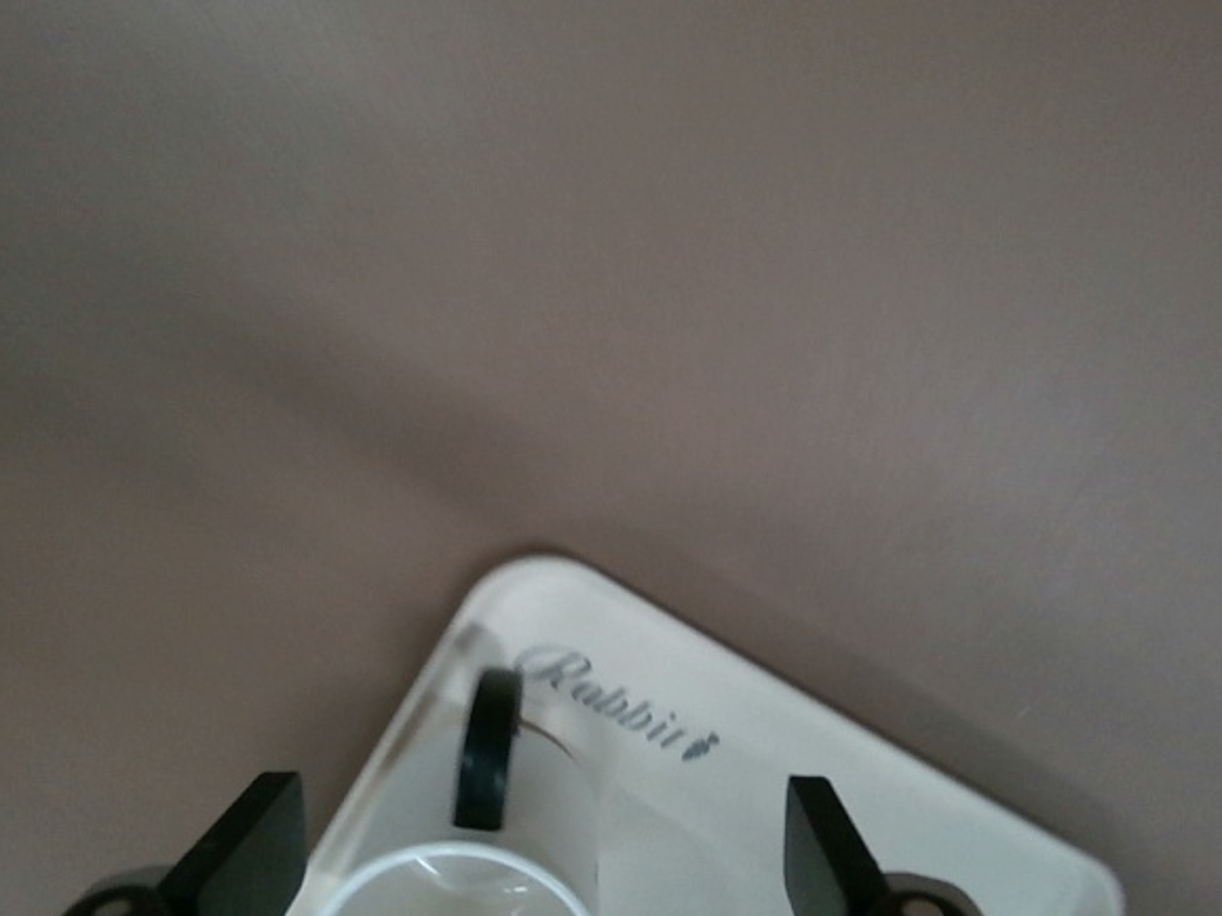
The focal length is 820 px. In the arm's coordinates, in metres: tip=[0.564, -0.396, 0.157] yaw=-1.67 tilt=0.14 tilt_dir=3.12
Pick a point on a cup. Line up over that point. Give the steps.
Cup: at (465, 908)
Going straight down, the gripper lands at: (563, 587)
Gap right in the image ≈ -0.044 m
Gap up in the image ≈ -0.134 m
Image right, in the arm's axes = (cos(yaw), sin(yaw)) = (cos(-1.67), sin(-1.67)) = (-0.099, -0.995)
Image up, in the arm's axes = (-sin(yaw), cos(yaw)) = (0.995, -0.099)
Move = gap right × image right + gap up × image up = -0.044 × (-0.099, -0.995) + (-0.134) × (0.995, -0.099) = (-0.129, 0.057) m
New position = tip + move = (0.564, -0.396) + (-0.129, 0.057) = (0.435, -0.339) m
Length of the move = √((-0.129)² + 0.057²) = 0.141 m
Lined up already (within 0.02 m)? 0.141 ≥ 0.02, so no
